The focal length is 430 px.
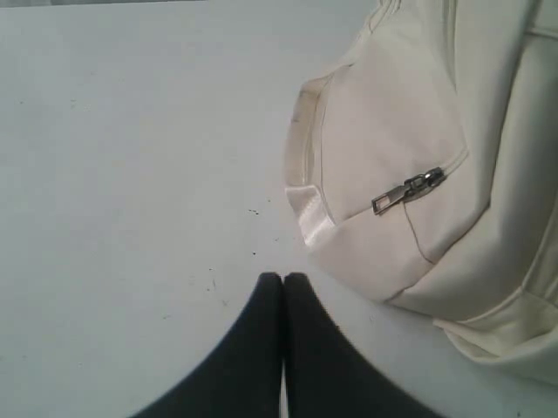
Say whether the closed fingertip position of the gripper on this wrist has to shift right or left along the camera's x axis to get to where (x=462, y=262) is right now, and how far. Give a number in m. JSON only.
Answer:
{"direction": "right", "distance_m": 0.082}

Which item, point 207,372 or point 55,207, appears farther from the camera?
point 55,207

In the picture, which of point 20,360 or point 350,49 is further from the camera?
point 350,49

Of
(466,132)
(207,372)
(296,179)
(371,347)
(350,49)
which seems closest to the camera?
(207,372)

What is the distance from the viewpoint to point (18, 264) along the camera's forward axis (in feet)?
0.974

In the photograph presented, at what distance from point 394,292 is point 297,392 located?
17.9 centimetres

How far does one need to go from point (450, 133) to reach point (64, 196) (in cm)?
29.1

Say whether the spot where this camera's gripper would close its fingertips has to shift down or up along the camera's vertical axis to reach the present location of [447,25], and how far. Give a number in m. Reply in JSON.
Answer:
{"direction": "up", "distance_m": 0.101}

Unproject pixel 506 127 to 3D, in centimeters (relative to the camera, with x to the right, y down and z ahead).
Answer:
(8.9, -2.4, 16.9)

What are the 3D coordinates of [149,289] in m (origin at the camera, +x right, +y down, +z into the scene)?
(-0.082, 0.064, 0.277)

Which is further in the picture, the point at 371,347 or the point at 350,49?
the point at 350,49

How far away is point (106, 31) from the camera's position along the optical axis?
0.579 meters

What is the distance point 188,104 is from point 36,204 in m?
0.172

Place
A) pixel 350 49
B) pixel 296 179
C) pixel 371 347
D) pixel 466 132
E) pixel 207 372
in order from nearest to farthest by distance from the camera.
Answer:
pixel 207 372 < pixel 466 132 < pixel 371 347 < pixel 296 179 < pixel 350 49

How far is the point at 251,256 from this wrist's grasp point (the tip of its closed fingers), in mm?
175

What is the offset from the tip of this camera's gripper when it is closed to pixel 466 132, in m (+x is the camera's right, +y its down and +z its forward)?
(0.078, -0.056, 0.063)

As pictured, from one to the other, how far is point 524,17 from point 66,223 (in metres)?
0.310

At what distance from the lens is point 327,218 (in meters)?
0.274

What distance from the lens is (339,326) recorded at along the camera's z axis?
0.827 ft

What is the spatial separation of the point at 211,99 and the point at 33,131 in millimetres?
172

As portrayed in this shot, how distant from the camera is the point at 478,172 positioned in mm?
181

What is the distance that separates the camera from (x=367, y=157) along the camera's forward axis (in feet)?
0.857

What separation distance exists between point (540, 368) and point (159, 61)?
0.471m

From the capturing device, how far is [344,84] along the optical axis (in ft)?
1.083

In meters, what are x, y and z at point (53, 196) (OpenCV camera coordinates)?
(-0.179, 0.005, 0.346)

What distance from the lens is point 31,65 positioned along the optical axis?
0.517 m

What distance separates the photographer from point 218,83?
0.469 metres
